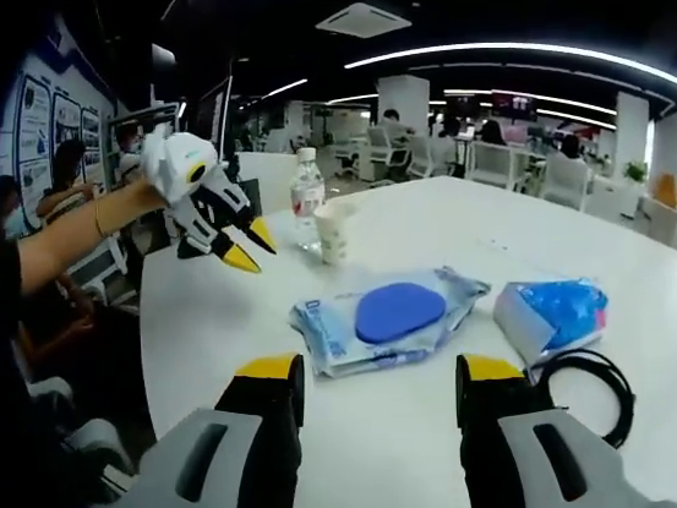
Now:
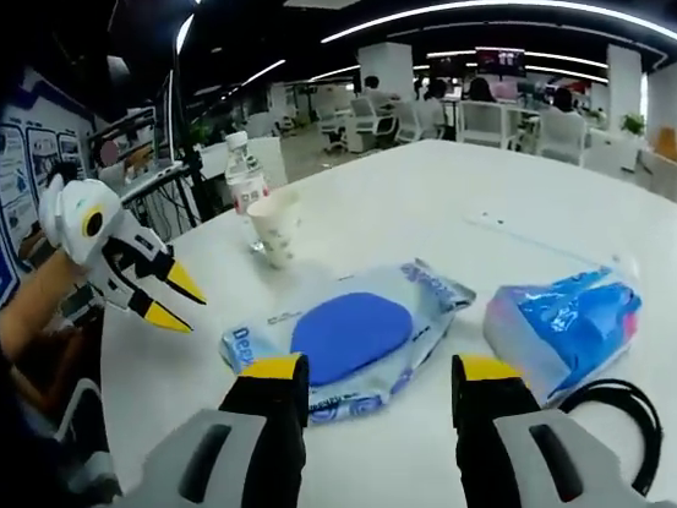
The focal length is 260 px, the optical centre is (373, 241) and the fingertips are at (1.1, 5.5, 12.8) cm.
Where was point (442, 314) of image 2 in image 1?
[468, 298]
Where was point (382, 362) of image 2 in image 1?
[425, 329]
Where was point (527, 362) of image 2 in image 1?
[526, 330]
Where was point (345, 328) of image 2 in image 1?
[398, 305]
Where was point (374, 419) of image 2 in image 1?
[421, 366]
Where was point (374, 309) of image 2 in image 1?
[416, 293]
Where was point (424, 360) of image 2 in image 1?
[455, 328]
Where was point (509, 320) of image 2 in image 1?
[513, 303]
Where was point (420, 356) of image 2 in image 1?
[452, 325]
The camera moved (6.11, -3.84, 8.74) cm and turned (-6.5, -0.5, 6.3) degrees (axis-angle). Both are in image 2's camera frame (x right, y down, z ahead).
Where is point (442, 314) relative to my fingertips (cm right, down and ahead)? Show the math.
Match in image 1: (468, 298)
Lens distortion: small
Without the rotation = (468, 298) rotated by (6.5, 0.5, -6.3) degrees = (473, 257)
Shift in y = 257 - 314 = -57 px
Pixels from centre = 257 - 241 = 16 px
Depth = (focal length * move down - pixels from centre * move ahead) / shift = (260 * (-3.84) - 16 * 8.74) / (-57) = (-998.4 - 139.84) / (-57) = -1138.24 / (-57) = 20.0 cm
Right of the camera: about 5.6 cm
Down from the camera: about 5.9 cm
From the fingertips = (right, down, depth) - fingertips = (5.6, 5.9, 20.0) - (1.1, 5.5, 12.8) = (4.5, 0.4, 7.2) cm
Between the fingers? no
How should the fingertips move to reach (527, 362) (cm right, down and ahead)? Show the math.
Match in image 1: (526, 330)
Lens distortion: too large to triangulate
Estimated depth: about 15.3 cm
Right of the camera: about 11.4 cm
Down from the camera: about 9.0 cm
From the fingertips = (right, down, depth) - fingertips = (11.4, 9.0, 15.3) - (1.1, 5.5, 12.8) = (10.3, 3.5, 2.5) cm
Between the fingers? no
